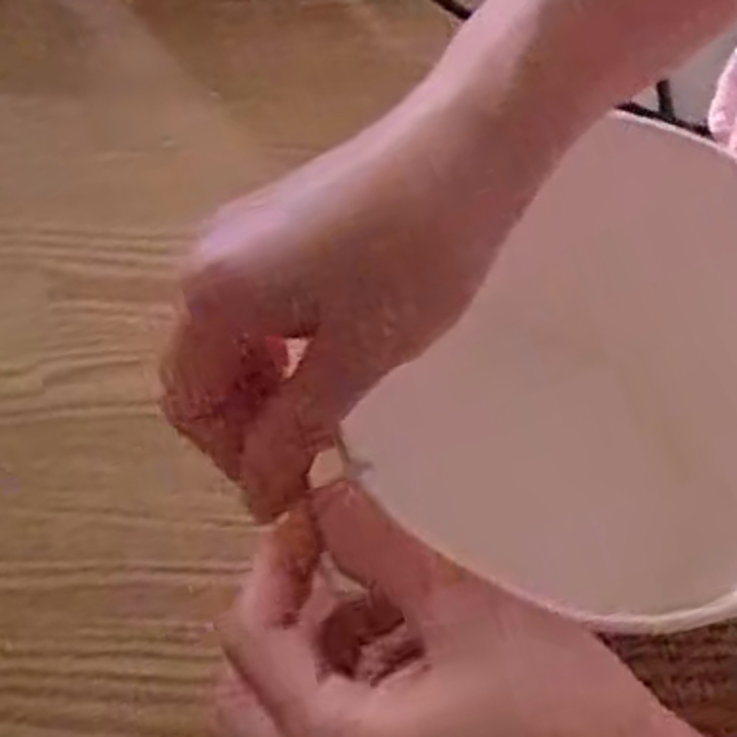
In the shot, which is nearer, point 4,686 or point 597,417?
point 4,686

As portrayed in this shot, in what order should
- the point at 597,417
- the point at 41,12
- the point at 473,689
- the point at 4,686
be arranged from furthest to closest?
the point at 41,12 > the point at 597,417 > the point at 4,686 > the point at 473,689

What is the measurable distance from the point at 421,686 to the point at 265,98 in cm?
33.8

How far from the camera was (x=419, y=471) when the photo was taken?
1.645ft

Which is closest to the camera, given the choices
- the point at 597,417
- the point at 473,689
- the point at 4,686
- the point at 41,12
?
the point at 473,689

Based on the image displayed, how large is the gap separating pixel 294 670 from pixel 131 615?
0.168 m

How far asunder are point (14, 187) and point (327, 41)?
0.530 ft

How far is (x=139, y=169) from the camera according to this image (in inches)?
20.97

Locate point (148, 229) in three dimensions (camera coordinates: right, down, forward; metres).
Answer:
(-0.094, -0.060, 0.520)

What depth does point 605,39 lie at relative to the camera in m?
0.295

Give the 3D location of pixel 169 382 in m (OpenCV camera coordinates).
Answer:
(-0.052, 0.004, 0.322)

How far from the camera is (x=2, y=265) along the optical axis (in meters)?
0.509

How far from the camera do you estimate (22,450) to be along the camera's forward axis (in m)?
0.476

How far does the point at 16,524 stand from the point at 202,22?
9.91 inches

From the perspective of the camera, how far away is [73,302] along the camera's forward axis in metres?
0.505

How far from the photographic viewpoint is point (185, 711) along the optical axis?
1.433ft

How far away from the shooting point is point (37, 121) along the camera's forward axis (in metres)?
0.540

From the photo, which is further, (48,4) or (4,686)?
(48,4)

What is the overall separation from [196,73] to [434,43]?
113 mm

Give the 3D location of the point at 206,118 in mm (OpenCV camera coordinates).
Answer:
(-74, -114, 552)

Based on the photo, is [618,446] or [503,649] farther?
[618,446]

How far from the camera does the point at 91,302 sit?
1.659ft
